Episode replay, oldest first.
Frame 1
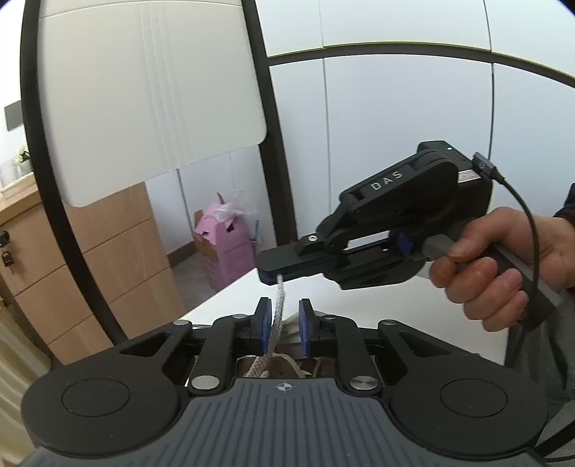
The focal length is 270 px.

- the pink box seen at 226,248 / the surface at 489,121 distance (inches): 30
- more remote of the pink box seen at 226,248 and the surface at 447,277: pink box seen at 226,248
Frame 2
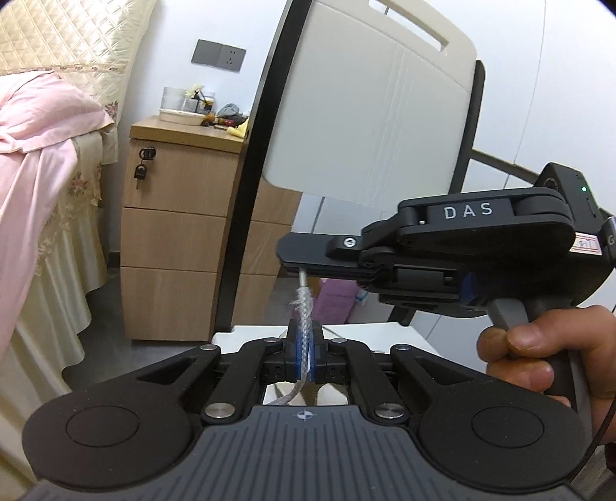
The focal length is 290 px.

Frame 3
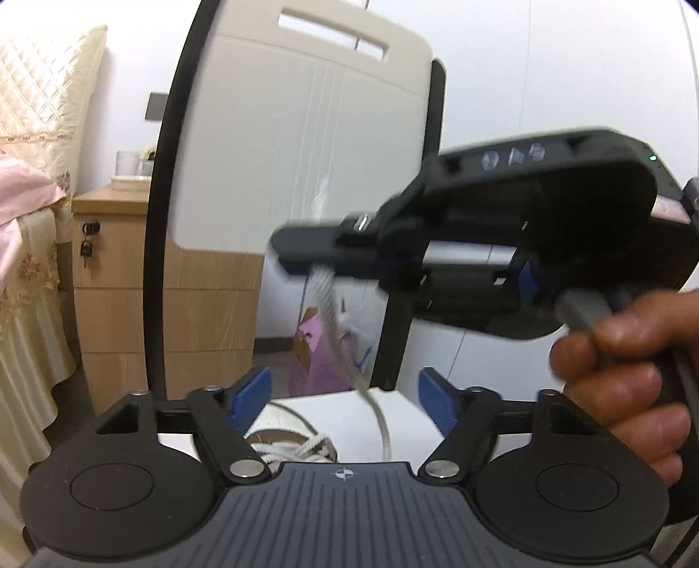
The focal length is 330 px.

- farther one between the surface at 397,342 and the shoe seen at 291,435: surface at 397,342
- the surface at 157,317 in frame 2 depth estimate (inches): 26
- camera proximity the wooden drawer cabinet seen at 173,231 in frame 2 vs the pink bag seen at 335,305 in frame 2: wooden drawer cabinet
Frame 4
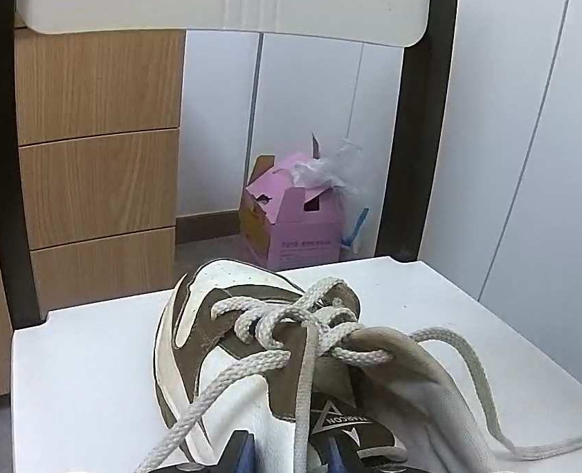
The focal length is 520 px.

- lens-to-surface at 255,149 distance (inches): 47
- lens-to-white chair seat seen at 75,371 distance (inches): 11
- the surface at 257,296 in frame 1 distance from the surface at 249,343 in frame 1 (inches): 11
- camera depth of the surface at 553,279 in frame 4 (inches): 22
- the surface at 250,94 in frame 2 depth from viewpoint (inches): 34
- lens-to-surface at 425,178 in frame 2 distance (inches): 15
